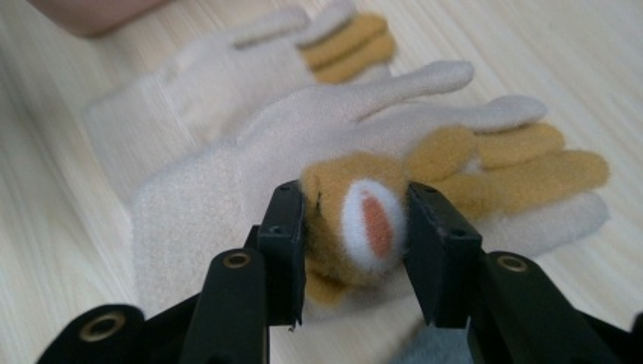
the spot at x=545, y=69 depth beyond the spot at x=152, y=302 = 13 cm
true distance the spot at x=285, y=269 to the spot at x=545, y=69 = 25 cm
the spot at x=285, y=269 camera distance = 7 cm
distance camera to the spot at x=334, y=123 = 12 cm
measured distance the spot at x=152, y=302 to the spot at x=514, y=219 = 12 cm
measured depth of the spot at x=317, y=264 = 9 cm
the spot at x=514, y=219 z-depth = 11 cm
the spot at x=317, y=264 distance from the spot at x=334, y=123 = 5 cm
